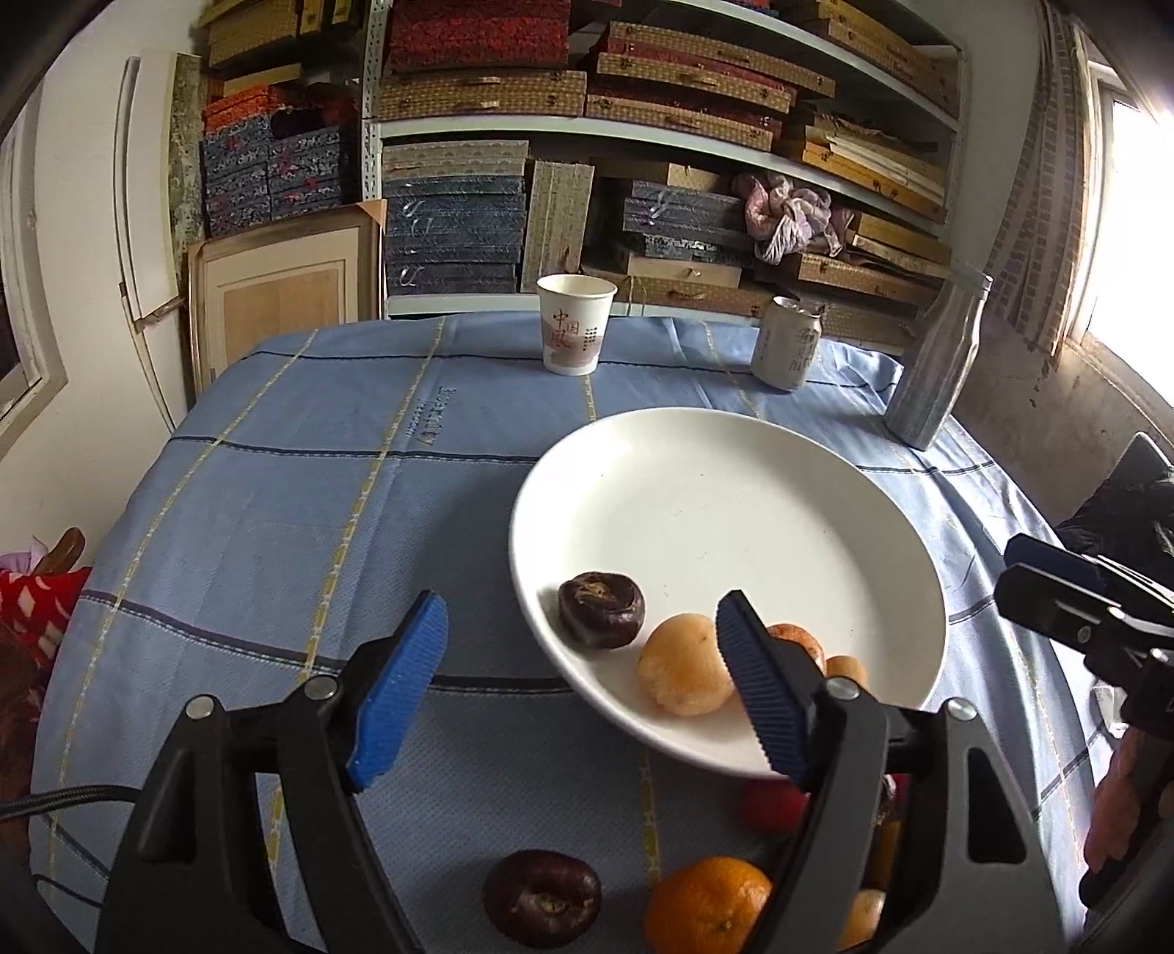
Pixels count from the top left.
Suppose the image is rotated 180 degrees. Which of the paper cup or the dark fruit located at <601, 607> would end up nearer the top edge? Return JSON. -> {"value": "the dark fruit"}
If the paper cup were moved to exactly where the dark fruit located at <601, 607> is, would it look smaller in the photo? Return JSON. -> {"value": "no"}
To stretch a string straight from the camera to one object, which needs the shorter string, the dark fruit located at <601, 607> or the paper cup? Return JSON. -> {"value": "the dark fruit"}
